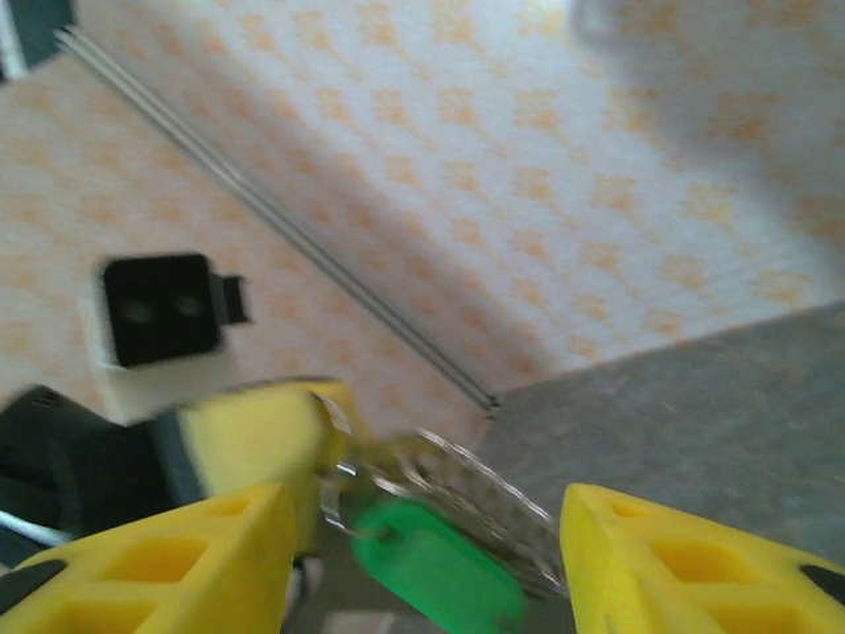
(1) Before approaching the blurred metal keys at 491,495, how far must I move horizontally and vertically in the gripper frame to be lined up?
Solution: 17 mm to the right and 32 mm down
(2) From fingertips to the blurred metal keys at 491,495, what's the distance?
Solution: 50 mm
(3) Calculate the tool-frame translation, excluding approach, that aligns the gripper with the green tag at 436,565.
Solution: 2 mm to the right and 40 mm down
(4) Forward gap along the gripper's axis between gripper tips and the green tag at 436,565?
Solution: 19 mm
